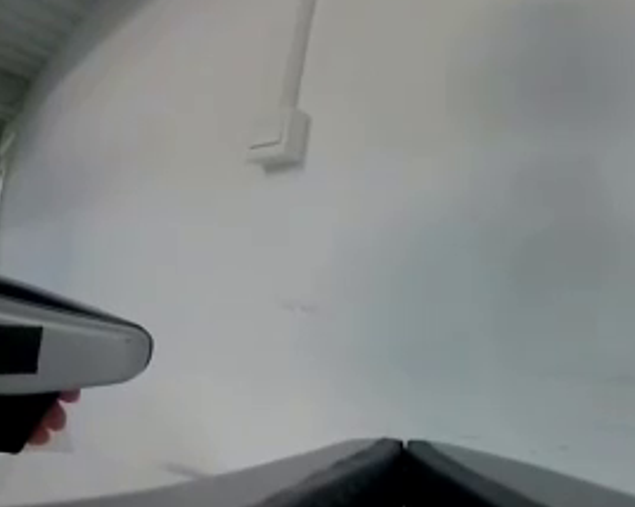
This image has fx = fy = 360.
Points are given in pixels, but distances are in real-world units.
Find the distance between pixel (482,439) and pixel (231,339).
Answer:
approx. 42.0 centimetres
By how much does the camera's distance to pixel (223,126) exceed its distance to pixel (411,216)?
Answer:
approx. 26.4 centimetres
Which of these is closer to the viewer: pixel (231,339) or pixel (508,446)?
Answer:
pixel (508,446)
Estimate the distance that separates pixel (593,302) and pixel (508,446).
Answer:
approx. 18.8 centimetres
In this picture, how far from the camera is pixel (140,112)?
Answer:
approx. 96.3 centimetres
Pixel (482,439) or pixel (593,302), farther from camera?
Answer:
pixel (482,439)
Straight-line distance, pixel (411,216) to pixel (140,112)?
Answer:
approx. 88.0 centimetres
